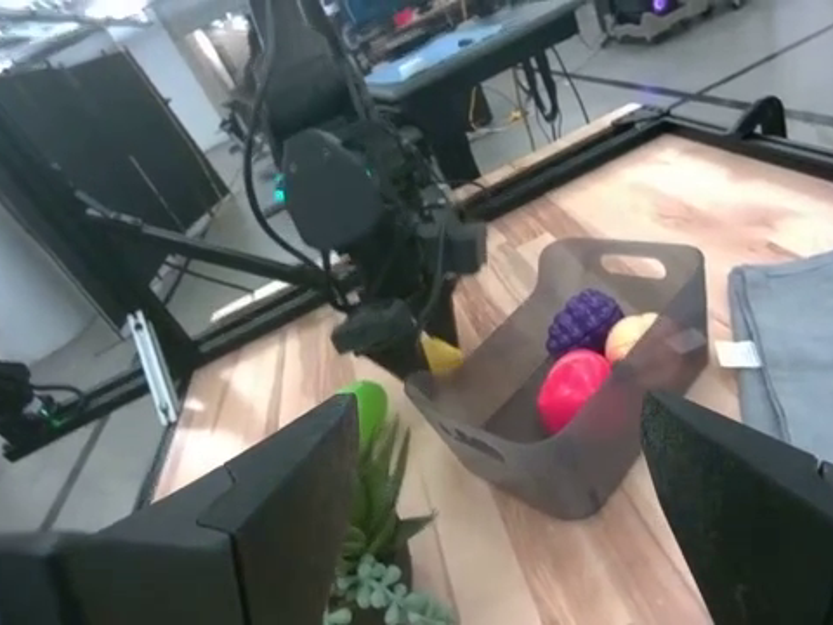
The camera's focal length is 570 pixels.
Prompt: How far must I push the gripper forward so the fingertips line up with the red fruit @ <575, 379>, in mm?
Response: about 237 mm

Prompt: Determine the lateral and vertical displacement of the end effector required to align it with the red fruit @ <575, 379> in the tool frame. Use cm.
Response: 7.3 cm right; 11.5 cm down

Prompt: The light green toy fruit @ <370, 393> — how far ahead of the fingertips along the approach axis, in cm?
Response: about 33.0 cm

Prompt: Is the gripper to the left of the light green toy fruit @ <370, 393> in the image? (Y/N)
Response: N

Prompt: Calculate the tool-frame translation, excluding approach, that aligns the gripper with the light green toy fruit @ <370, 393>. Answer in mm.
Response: 77 mm left; 176 mm down

